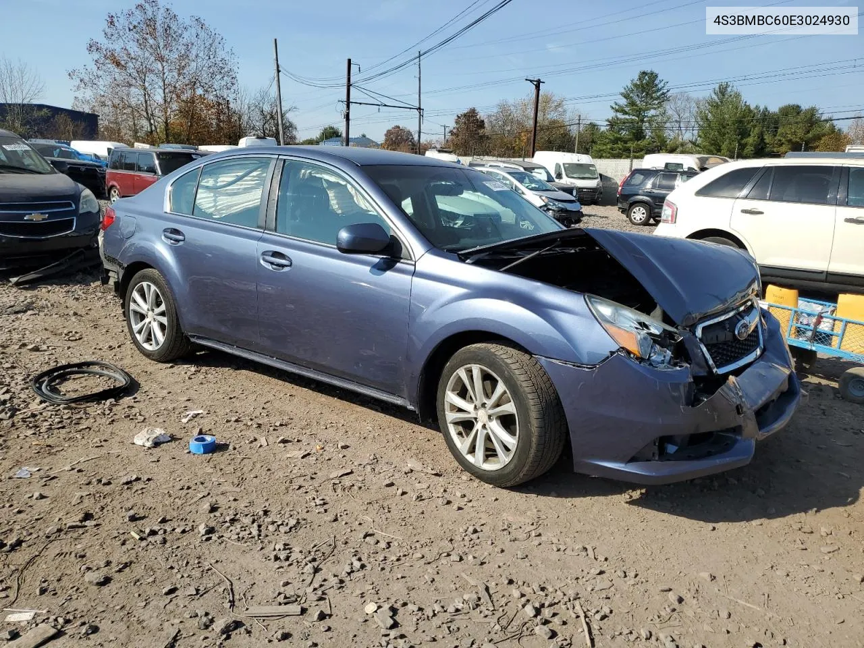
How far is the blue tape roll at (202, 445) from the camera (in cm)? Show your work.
Edge pixels: (188, 444), (216, 444)
Real size ≈ 15.8 cm
Size in pixels = 216 - 188 = 28 px
Focal length ≈ 670 px
Depth = focal length · real size / size in pixels = 670 · 15.8 / 28 = 378.1 cm
